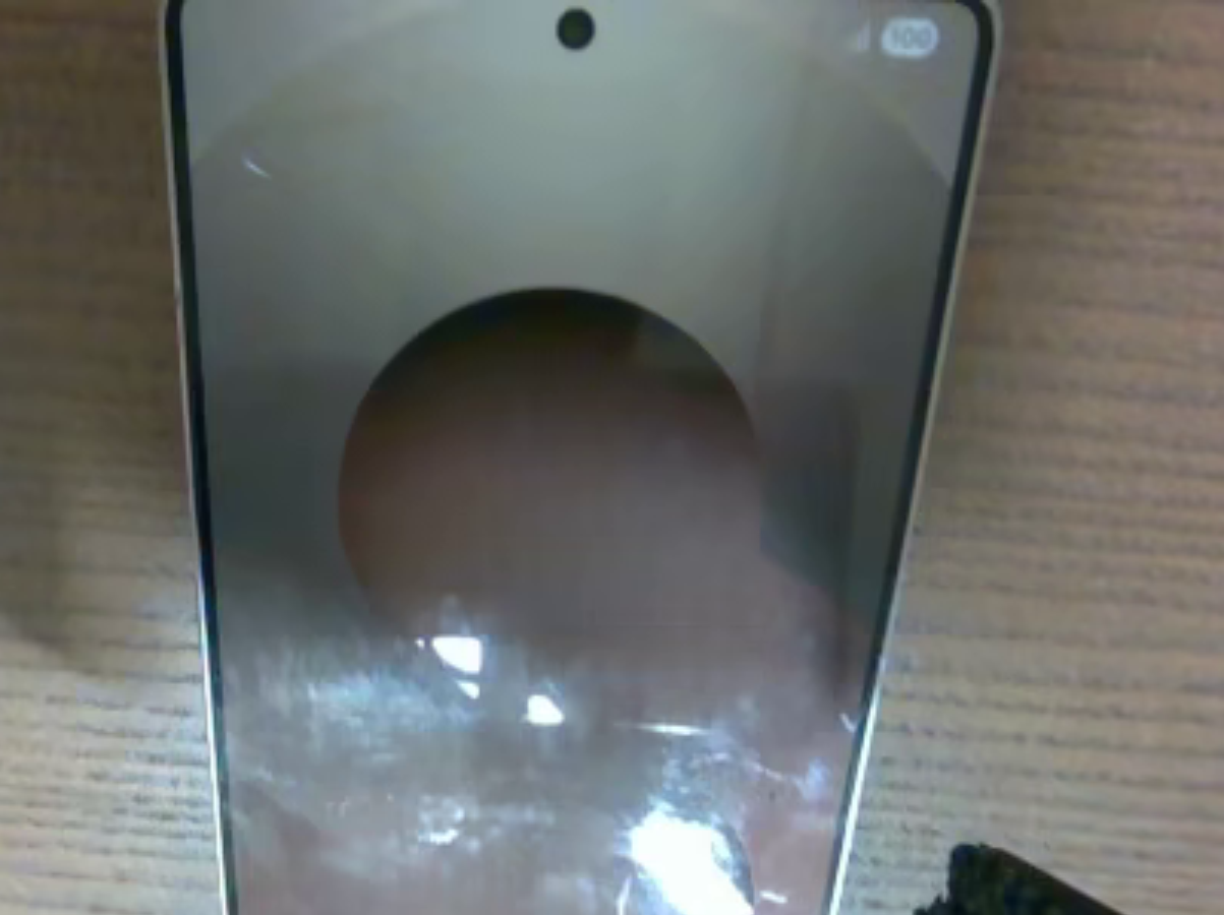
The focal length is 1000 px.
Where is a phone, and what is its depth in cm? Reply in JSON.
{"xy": [572, 224], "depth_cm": 9.7}
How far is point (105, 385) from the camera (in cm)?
11.3
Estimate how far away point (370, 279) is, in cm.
9.9
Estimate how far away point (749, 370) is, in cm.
10.1
